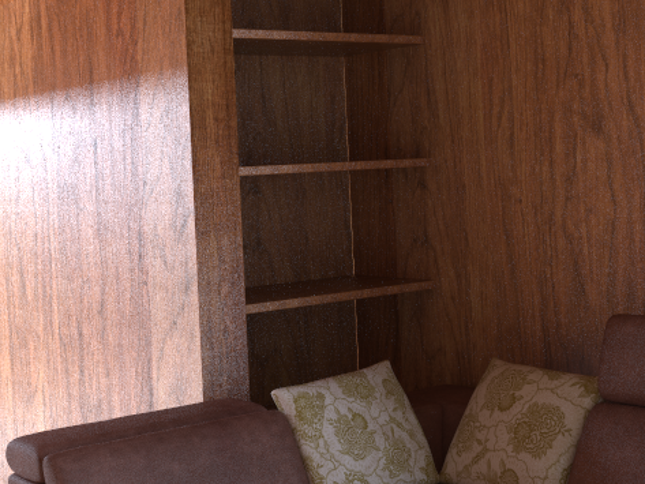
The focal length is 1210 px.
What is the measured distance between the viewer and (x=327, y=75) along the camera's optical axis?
13.1 feet

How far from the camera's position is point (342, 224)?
4050mm

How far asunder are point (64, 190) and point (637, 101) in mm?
1836

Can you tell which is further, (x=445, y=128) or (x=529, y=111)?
(x=445, y=128)

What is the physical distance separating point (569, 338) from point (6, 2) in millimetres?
2248

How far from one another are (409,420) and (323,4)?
151cm

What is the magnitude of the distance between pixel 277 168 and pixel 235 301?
391 millimetres

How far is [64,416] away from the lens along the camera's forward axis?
3997 mm

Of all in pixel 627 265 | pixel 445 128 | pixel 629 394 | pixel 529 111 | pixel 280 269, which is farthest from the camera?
pixel 280 269

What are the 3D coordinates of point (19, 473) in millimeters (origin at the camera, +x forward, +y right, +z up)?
(2835, -689, -526)

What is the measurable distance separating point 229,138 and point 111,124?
484mm

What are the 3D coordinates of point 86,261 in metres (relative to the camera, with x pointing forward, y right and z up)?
(3.79, -0.73, -0.06)

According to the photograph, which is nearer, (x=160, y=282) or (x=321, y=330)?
(x=160, y=282)

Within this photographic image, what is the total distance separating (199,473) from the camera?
2.82m

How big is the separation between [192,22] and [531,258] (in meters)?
1.15

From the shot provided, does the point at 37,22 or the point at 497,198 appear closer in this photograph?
the point at 497,198

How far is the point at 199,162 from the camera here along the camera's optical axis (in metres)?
3.24

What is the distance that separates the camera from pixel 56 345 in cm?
401

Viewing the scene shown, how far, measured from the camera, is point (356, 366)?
4.10 m

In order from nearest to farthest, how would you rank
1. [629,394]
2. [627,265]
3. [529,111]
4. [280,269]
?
[629,394]
[627,265]
[529,111]
[280,269]

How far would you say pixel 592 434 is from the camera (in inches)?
113

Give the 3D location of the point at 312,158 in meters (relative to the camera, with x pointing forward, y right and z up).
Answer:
(3.97, -0.03, 0.27)

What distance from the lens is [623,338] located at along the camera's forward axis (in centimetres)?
287
